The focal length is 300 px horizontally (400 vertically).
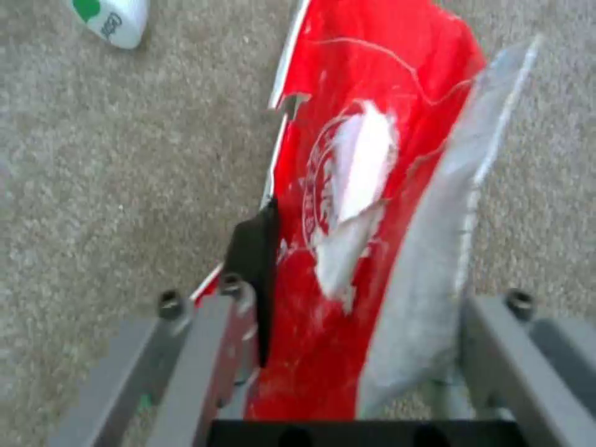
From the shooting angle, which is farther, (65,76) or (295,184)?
(65,76)

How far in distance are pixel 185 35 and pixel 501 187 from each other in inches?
7.50

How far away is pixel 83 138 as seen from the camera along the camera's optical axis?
0.514 ft

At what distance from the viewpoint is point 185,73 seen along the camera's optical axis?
0.550 ft

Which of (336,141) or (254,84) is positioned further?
(254,84)

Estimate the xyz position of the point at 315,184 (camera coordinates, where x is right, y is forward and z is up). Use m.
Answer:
(0.008, 0.134, 0.013)

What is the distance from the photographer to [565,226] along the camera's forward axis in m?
0.16

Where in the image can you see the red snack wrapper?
(365, 187)

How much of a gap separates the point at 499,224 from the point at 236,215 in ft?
0.47

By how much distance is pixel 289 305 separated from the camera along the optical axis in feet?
0.39

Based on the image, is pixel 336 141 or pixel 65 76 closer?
pixel 336 141

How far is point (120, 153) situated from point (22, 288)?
63 millimetres

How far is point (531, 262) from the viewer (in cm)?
15.9

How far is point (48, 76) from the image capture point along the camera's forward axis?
0.16 meters

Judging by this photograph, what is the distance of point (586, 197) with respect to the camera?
168 mm

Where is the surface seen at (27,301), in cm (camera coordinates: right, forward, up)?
(-12.2, 13.5, -2.7)

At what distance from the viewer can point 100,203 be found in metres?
0.15

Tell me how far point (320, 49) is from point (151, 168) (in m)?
0.10
